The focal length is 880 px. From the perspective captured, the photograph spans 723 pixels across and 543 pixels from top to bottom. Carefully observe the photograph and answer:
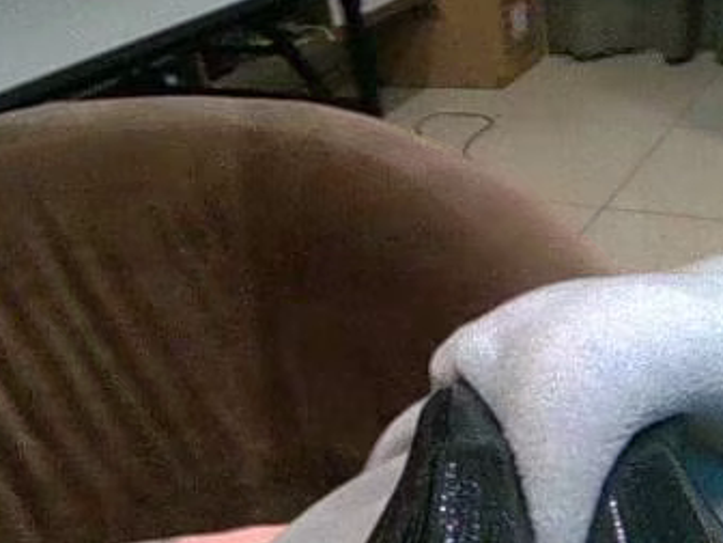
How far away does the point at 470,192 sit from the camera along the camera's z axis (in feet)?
2.07

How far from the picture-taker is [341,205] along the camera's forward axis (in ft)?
2.13

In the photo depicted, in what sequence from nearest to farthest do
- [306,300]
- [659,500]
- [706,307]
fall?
[659,500] < [706,307] < [306,300]

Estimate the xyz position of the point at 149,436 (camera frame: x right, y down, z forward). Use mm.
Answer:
(-157, 124, 669)

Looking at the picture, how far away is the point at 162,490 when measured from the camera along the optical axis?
67.2cm

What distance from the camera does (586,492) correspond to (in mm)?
71

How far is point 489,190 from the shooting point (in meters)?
0.63

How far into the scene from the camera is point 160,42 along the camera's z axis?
0.98 metres

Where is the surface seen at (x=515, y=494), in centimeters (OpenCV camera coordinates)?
(1.3, 1.8, 7.0)

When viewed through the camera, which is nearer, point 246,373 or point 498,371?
point 498,371

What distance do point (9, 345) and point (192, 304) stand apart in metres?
0.13

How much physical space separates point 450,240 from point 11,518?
367 millimetres

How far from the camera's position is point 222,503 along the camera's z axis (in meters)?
0.68

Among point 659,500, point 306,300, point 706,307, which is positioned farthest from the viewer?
point 306,300

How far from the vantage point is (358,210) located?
64.5 cm

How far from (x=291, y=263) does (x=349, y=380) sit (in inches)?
3.77

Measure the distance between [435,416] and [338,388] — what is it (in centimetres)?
58.2

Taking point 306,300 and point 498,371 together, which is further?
point 306,300

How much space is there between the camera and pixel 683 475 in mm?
71

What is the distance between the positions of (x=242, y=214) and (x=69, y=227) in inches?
4.93

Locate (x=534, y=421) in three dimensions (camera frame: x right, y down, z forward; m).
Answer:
(0.015, 0.013, 0.075)

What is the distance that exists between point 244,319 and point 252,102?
183 mm
